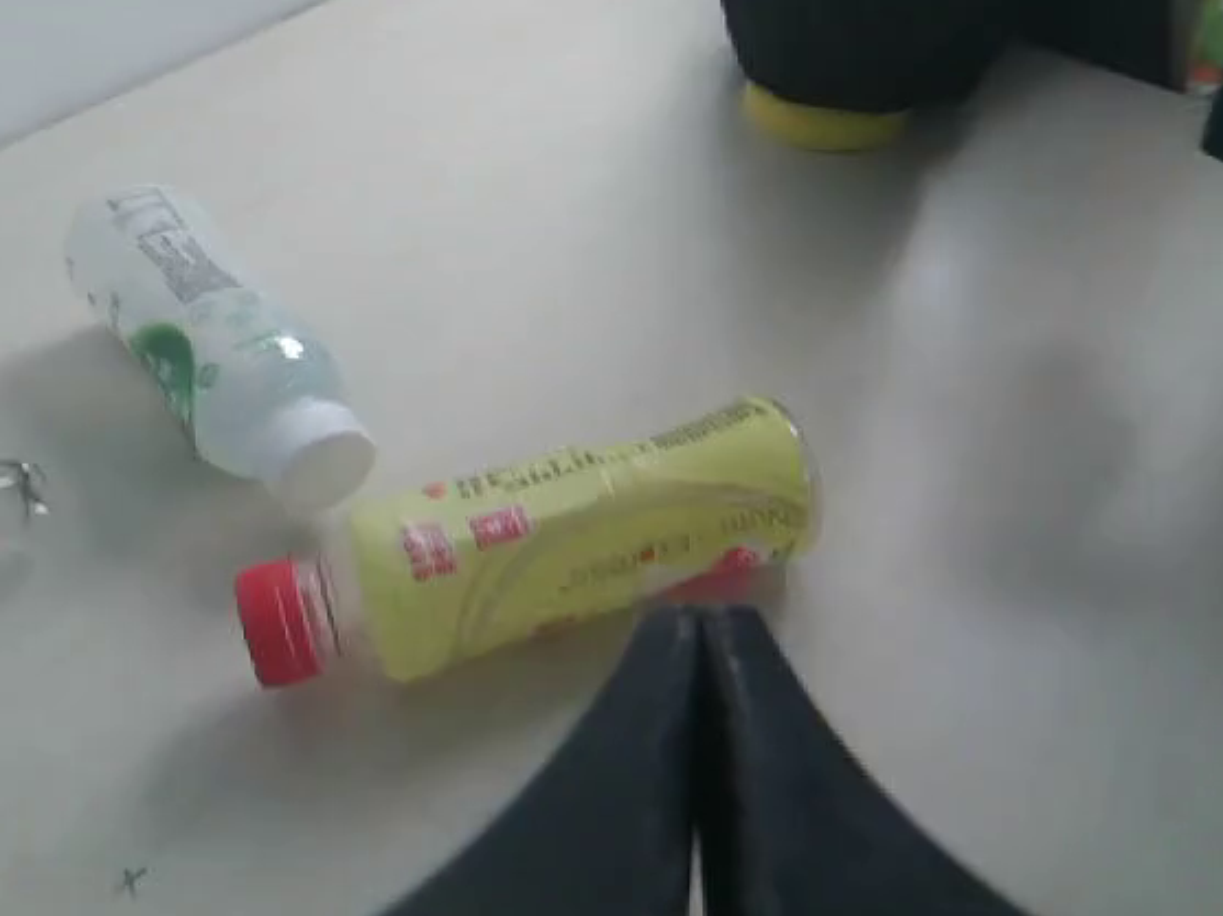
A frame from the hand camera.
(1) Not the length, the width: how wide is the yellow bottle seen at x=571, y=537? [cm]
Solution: approx. 5.7 cm
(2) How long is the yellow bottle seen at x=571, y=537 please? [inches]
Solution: approx. 7.7 in
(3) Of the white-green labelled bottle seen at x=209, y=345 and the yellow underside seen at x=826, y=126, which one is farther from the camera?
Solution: the yellow underside
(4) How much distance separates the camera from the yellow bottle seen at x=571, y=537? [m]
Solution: approx. 0.364 m
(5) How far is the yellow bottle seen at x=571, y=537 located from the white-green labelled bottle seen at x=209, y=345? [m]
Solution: approx. 0.163 m
